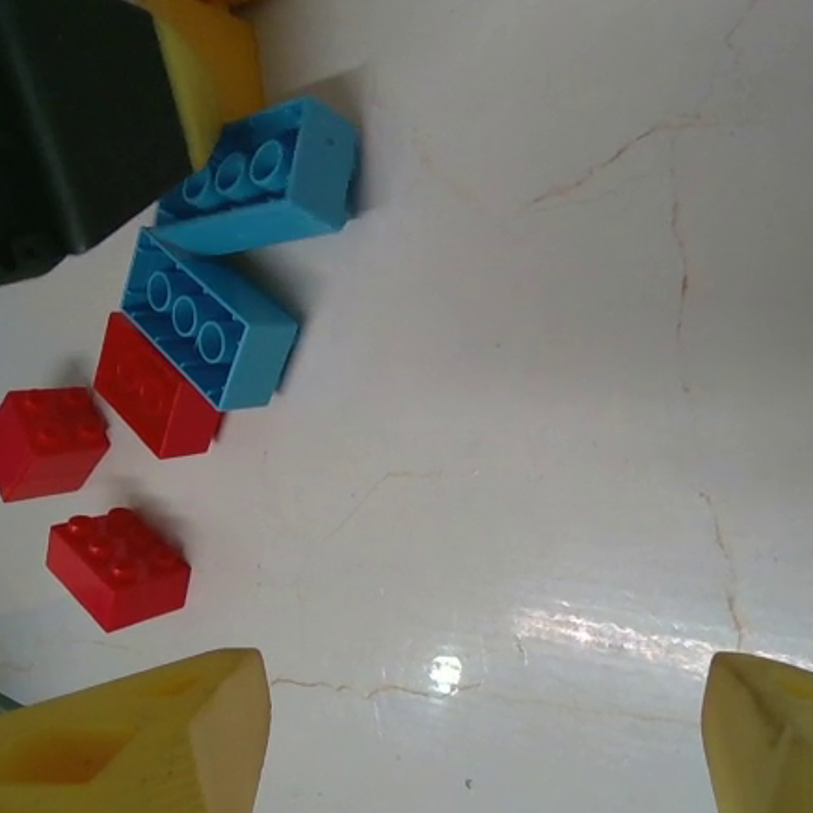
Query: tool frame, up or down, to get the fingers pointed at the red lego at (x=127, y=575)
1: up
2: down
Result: 2
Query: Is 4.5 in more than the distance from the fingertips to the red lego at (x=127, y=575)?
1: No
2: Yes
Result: 1
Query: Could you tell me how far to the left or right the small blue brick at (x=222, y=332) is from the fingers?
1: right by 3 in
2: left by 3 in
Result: 2
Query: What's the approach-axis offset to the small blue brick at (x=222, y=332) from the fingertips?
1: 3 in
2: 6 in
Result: 2
